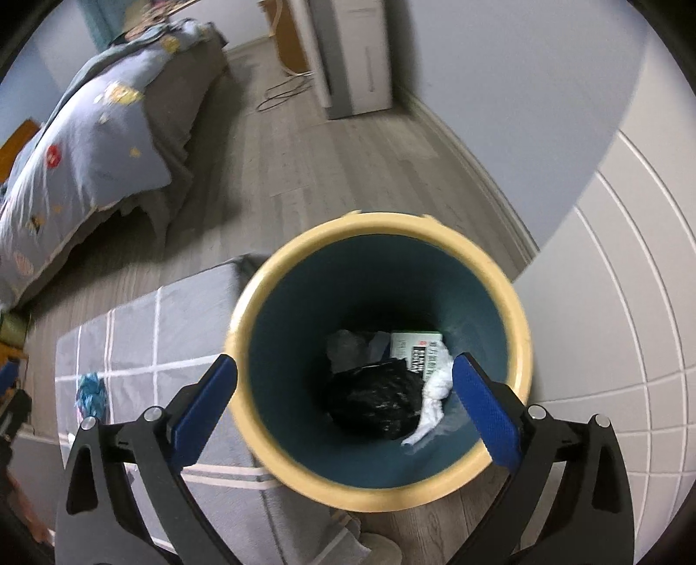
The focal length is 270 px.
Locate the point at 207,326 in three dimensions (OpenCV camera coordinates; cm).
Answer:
(-15.1, 4.6, 26.3)

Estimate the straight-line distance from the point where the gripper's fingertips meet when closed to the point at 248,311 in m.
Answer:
0.13

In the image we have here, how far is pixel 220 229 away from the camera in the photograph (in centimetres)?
64.1

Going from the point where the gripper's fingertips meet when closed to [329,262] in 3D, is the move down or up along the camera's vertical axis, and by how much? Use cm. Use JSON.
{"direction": "up", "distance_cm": 6.0}

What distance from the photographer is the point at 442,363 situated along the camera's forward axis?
0.34 metres

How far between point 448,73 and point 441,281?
549mm

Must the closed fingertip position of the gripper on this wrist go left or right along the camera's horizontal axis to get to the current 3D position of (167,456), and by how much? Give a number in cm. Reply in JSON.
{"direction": "left", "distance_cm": 4.9}

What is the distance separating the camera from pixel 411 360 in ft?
1.16

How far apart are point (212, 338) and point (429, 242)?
241 mm

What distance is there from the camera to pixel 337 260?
274mm

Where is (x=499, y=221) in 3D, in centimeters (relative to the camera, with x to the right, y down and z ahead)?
(33.7, -13.7, 50.1)

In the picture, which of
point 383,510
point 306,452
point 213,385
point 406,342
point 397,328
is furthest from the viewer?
point 397,328

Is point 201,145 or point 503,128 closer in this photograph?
point 503,128

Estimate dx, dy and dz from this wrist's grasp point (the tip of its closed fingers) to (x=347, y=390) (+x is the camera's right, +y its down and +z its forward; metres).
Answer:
(0.003, 0.108, 0.218)

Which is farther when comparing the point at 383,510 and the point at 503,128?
the point at 503,128

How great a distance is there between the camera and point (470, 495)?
318 millimetres

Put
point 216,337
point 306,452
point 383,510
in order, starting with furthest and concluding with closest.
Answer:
point 216,337, point 306,452, point 383,510

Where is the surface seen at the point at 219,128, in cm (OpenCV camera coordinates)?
(-54.0, -67.6, 91.8)

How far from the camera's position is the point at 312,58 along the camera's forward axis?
592 mm

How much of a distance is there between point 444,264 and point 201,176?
868 millimetres

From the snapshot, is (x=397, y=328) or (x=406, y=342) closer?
(x=406, y=342)

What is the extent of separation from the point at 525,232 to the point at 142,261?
100.8 centimetres

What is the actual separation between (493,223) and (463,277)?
1.260ft

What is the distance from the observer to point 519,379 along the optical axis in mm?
168

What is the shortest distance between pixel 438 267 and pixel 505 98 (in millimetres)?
377

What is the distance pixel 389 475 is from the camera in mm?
186

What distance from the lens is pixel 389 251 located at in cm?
27.0
